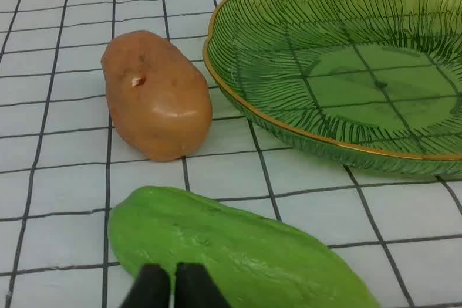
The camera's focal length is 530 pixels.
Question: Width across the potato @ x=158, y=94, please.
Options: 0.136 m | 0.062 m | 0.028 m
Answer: 0.062 m

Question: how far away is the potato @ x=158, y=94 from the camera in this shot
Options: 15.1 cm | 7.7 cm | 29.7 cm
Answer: 29.7 cm

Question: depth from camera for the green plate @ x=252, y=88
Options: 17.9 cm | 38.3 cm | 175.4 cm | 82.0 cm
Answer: 38.3 cm

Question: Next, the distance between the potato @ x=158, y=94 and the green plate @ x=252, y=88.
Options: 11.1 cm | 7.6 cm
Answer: 11.1 cm

